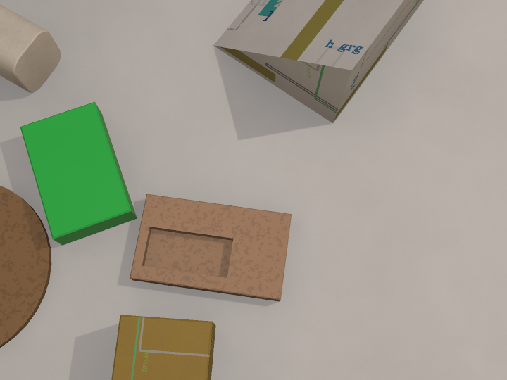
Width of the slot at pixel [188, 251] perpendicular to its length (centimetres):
2.0 centimeters
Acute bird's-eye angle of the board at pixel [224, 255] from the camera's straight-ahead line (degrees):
83 degrees
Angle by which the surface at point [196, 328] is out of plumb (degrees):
90 degrees
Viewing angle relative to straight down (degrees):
16 degrees
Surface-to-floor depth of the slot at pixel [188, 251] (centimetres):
0.6 centimeters
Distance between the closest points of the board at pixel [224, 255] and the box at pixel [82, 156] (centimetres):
0.4 centimeters
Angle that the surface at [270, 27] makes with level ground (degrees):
37 degrees
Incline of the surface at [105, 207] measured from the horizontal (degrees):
0 degrees
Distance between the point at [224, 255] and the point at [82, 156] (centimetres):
8.9 centimeters
